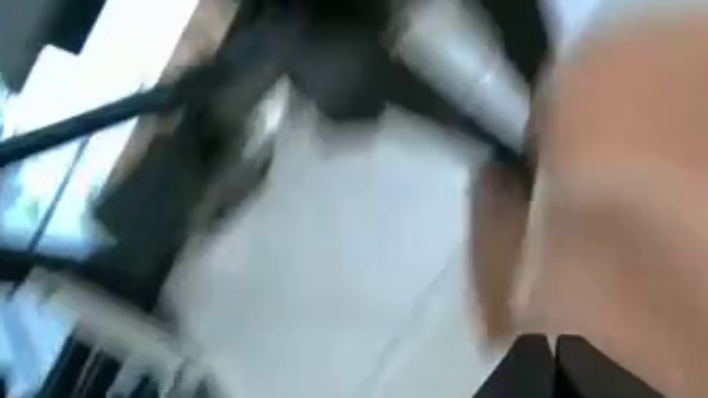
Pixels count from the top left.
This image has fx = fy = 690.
How far apart, point to point, are the surface at 321,37 and the surface at 352,172?
(a) 33.6 centimetres
(b) 15.3 centimetres
(a)
Depth of the surface at 34,39 from the viewer?
(a) 85.4 centimetres
(b) 169.0 centimetres
(a)
Kindly provide the distance between the surface at 168,303 and the surface at 287,276.
(a) 15.6 centimetres
(b) 3.4 centimetres
(c) 7.3 centimetres
(a)
i need the depth for the surface at 121,331
(a) 57.6 centimetres
(b) 34.7 centimetres
(a)
I'd like the distance from the camera to the surface at 321,37.
(a) 16.5 centimetres
(b) 9.1 centimetres
(c) 5.1 centimetres
(d) 29.8 centimetres
(a)
